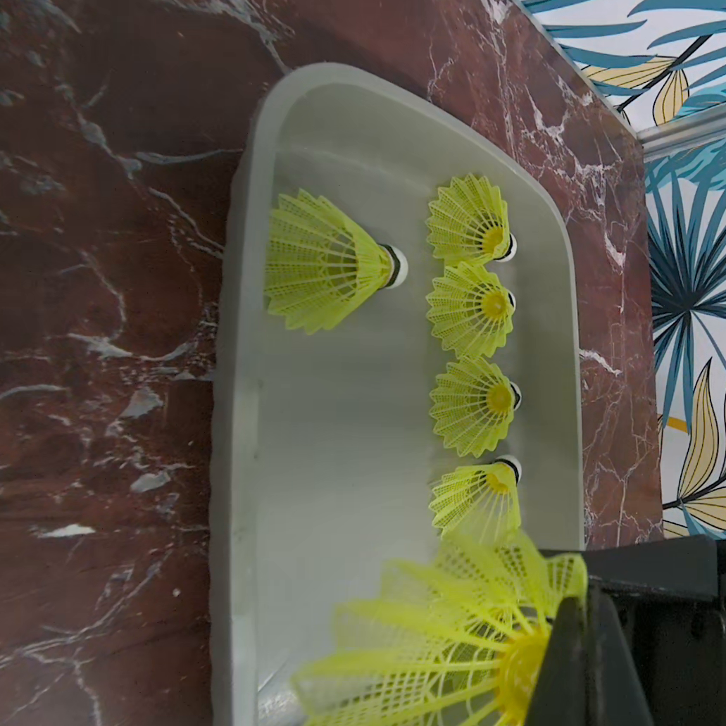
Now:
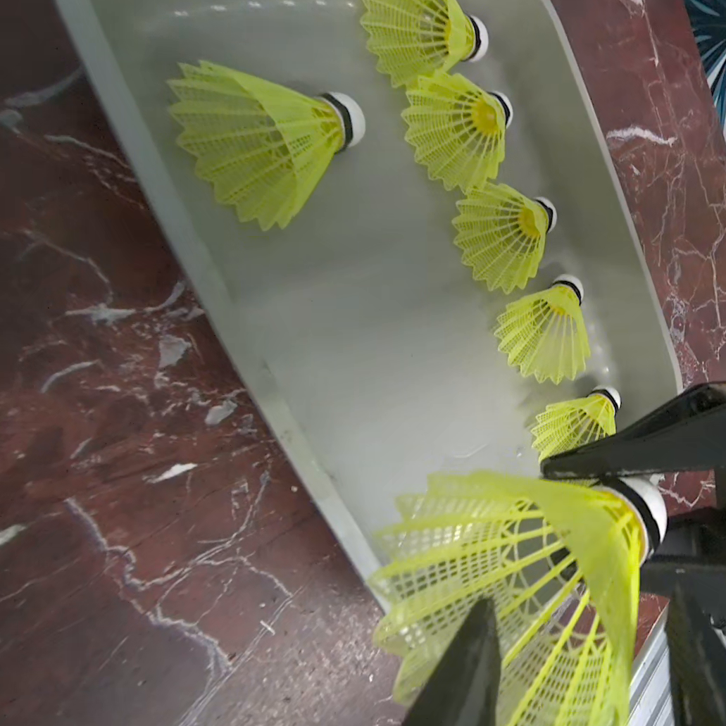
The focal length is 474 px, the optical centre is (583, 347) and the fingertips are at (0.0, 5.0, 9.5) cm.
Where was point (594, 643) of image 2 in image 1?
out of view
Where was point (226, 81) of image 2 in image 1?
[329, 214]
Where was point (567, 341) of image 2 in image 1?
[494, 517]
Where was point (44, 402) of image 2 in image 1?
out of view
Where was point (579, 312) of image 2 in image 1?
[515, 492]
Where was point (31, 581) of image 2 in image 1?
out of view
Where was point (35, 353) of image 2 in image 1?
[14, 361]
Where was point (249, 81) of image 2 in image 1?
[349, 223]
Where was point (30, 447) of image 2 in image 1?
out of view
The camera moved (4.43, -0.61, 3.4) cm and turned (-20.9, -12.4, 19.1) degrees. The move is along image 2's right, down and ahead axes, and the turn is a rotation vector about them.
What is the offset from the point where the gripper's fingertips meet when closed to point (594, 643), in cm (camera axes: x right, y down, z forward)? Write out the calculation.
Same point in image 1: out of view, so can't triangulate
Depth by eye ≈ 12.4 cm
Right of the camera ≈ 0.3 cm
Down from the camera ≈ 7.3 cm
Offset = (right, down, depth) - fingertips = (0.3, 7.3, 12.4) - (0.0, 5.0, 9.5) = (0.3, 2.3, 2.9) cm
Between the fingers? no
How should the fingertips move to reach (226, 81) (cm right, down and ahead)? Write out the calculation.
Same point in image 1: (329, 214)
Lens distortion: small
With the camera's turn undone = (329, 214) rotated by (20.9, 12.4, -19.1) degrees = (364, 112)
Parallax in x = 364 - 226 = 138 px
Pixels from centre = 364 - 583 = -219 px
Depth = (focal length * move right - pixels from centre * move ahead) / parallax = (474 * 4.43 - (-219) * 3.4) / 138 = (2099.82 - (-744.6)) / 138 = 2844.42 / 138 = 20.6 cm
Right of the camera ≈ -15.6 cm
Down from the camera ≈ -10.9 cm
Offset = (right, down, depth) - fingertips = (-15.6, -10.9, 20.6) - (0.0, 5.0, 9.5) = (-15.6, -15.9, 11.1) cm
Between the fingers? no
